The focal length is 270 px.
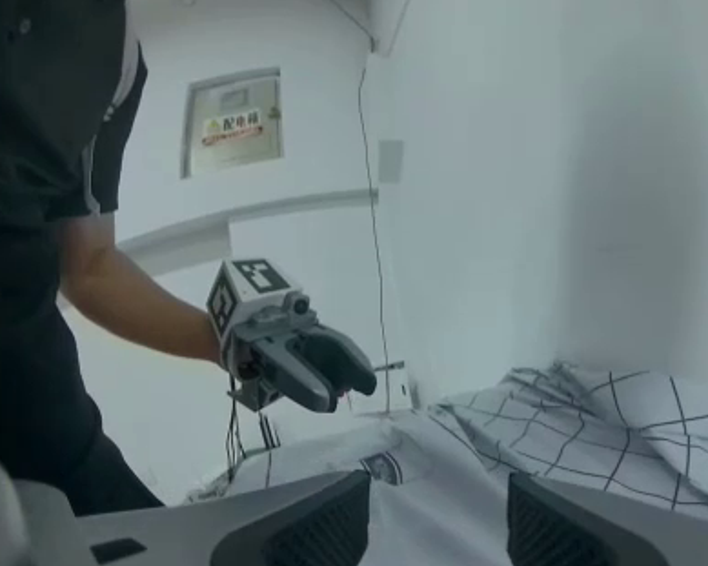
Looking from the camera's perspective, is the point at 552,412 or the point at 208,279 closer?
the point at 552,412

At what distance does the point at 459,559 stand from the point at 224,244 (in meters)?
1.433

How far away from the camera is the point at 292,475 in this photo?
327 millimetres

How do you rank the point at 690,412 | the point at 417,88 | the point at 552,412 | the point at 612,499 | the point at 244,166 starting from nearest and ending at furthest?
1. the point at 612,499
2. the point at 690,412
3. the point at 552,412
4. the point at 417,88
5. the point at 244,166

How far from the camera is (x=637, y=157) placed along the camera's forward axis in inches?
9.58

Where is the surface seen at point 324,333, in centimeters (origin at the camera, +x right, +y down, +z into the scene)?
(-3.4, 5.6, 31.6)

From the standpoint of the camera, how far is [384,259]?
127.6cm

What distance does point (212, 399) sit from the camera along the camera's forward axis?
4.165ft

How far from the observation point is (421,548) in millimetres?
164

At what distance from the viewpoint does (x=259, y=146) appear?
128.3cm

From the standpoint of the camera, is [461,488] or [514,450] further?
[514,450]

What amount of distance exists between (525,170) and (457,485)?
564 millimetres

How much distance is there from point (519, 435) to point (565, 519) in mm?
327

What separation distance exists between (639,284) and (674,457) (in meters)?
0.249

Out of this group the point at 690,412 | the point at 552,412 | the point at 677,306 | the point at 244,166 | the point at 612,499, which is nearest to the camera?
the point at 612,499

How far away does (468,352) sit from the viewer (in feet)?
2.426

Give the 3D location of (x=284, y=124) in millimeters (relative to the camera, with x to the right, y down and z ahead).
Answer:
(-342, -726, 1275)

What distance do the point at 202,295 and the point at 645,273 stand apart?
1.532 metres

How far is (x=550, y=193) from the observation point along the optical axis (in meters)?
0.417

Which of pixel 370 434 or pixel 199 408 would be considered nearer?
pixel 370 434

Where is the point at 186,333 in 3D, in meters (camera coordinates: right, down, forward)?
(-0.210, 0.054, 0.335)

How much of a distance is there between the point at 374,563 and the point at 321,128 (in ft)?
4.827

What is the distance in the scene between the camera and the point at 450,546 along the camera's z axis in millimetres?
155
